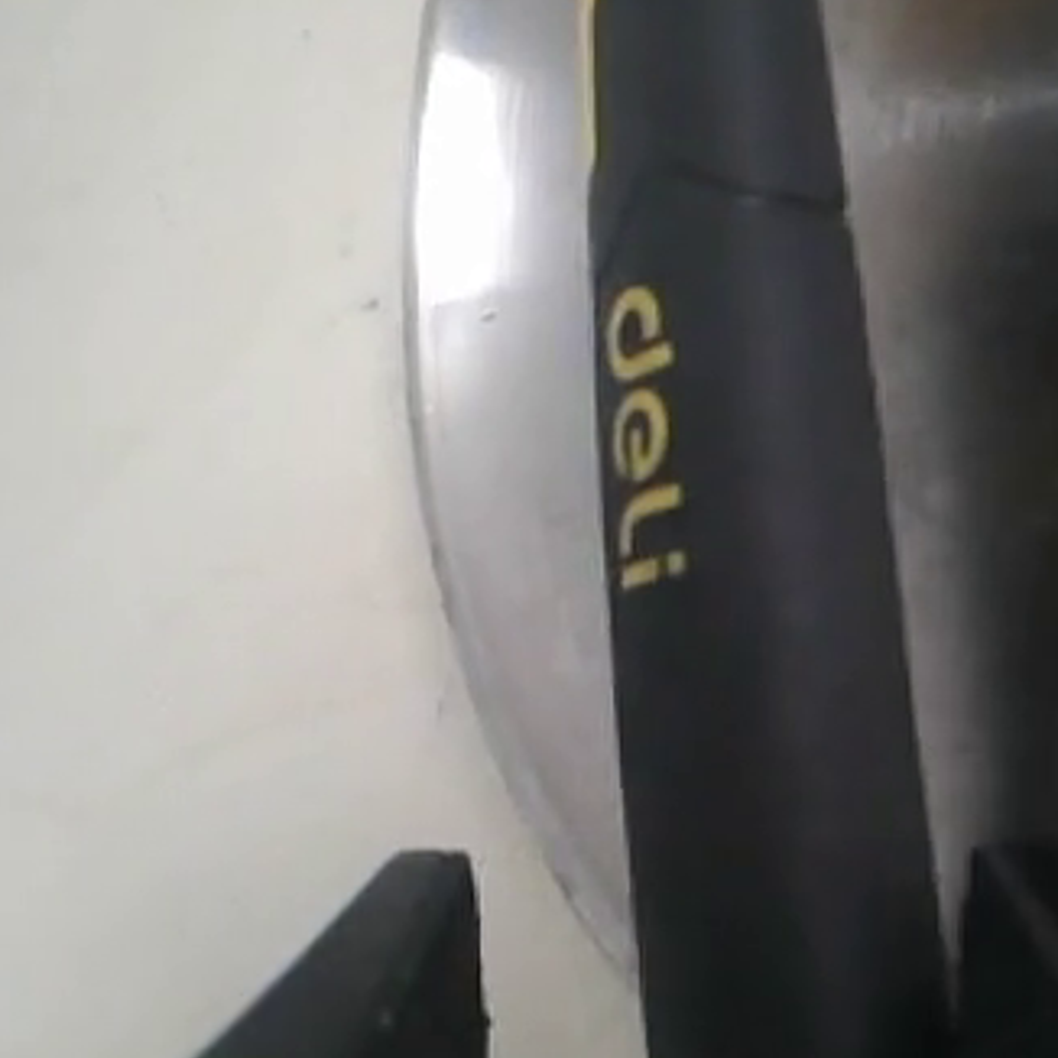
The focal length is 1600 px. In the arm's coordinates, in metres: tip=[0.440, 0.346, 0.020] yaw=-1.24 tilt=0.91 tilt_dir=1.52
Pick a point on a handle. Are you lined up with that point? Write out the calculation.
Handle: pixel (748, 615)
Where the gripper would land, going straight down: (726, 970)
Offset right in the image: about 0.001 m
Offset up in the image: about 0.027 m
Image right, in the arm's axes = (cos(yaw), sin(yaw)) = (cos(-1.24), sin(-1.24)) = (0.325, -0.946)
Image up, in the arm's axes = (-sin(yaw), cos(yaw)) = (0.946, 0.325)
Move = offset right * image right + offset up * image up = 0.001 * (0.325, -0.946) + 0.027 * (0.946, 0.325) = (0.026, 0.008) m
New position = tip + move = (0.440, 0.346) + (0.026, 0.008) = (0.466, 0.354) m
Distance to move = sqrt(0.026^2 + 0.008^2) = 0.027 m
Lined up (within 0.02 m)? 0.027 >= 0.02, so no
